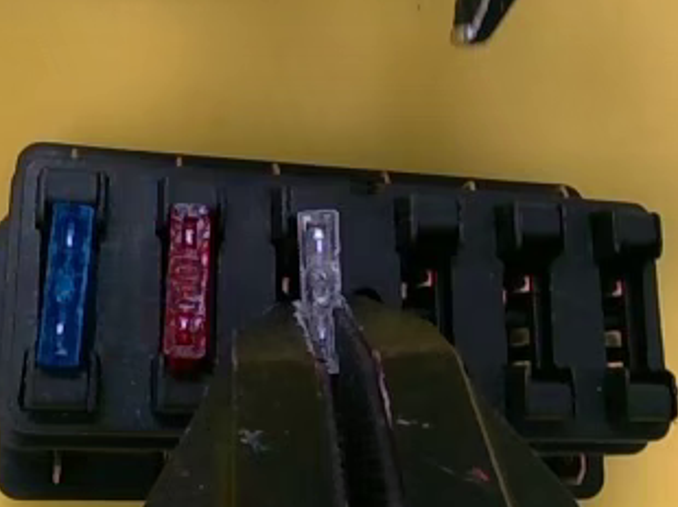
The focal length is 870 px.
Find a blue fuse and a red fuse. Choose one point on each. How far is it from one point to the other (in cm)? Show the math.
Blue fuse: pixel (66, 298), depth ≈ 10.7 cm
Red fuse: pixel (189, 285), depth ≈ 11.1 cm
Offset in the image plane ≈ 1.5 cm
Depth offset = 11.1 − 10.7 = 0.4 cm
Distance = √(offset in the image plane² + depth offset²) = √(1.5² + 0.4²) = 1.6 cm
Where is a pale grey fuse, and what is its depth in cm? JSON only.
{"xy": [318, 258], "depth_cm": 10.9}
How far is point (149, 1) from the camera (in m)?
0.143
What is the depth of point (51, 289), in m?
0.107
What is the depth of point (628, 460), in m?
0.142
